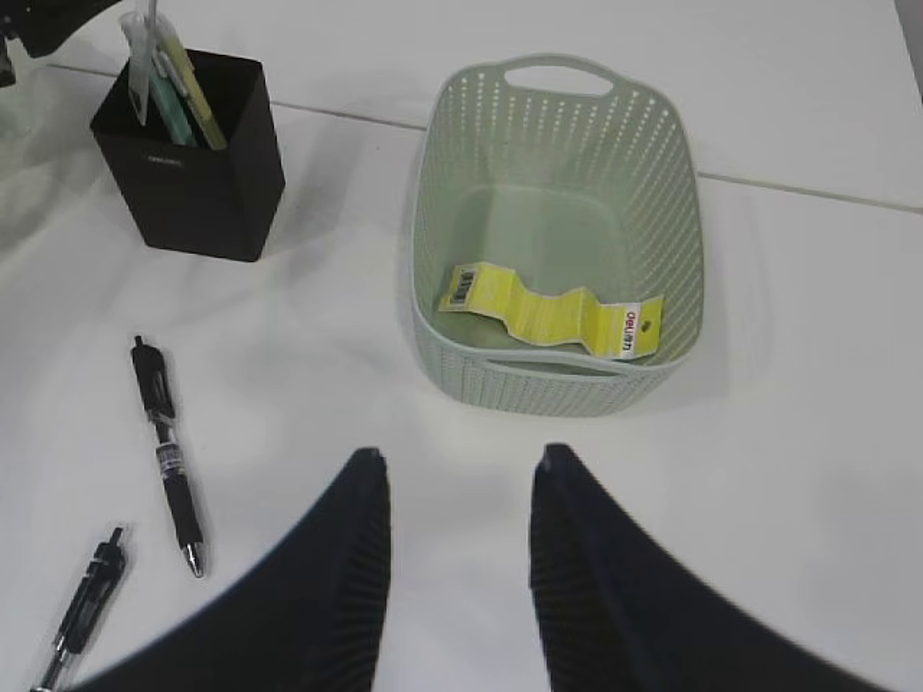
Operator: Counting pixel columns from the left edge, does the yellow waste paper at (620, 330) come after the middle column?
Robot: Yes
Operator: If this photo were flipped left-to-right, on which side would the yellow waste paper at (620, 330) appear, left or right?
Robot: Left
